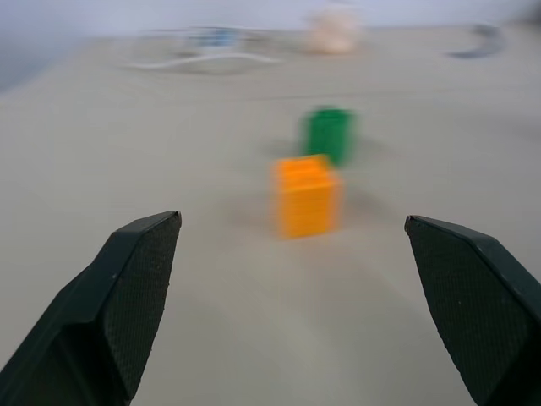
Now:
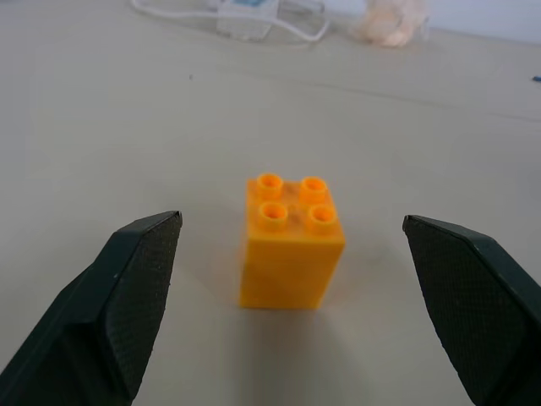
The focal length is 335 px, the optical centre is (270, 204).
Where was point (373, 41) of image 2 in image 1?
[322, 52]
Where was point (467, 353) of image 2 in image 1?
on the gripper
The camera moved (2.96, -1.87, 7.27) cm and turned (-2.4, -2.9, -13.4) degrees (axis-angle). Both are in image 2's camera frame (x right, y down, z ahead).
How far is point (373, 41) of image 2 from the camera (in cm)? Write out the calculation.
In image 1: (322, 52)
Lens distortion: small
With the camera's turn undone = (322, 52) rotated by (2.4, 2.9, 13.4) degrees = (377, 52)
Parallax in y = 52 - 41 = 11 px
Pixels from centre = 52 - 204 = -152 px
Depth = (focal length * move down - pixels from centre * move ahead) / parallax = (335 * (-1.87) - (-152) * 7.27) / 11 = (-626.45 - (-1105.04)) / 11 = 478.59 / 11 = 43.5 cm
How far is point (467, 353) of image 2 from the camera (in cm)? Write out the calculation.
In image 1: it moves with the camera, so can't triangulate
Depth ~ 7.0 cm
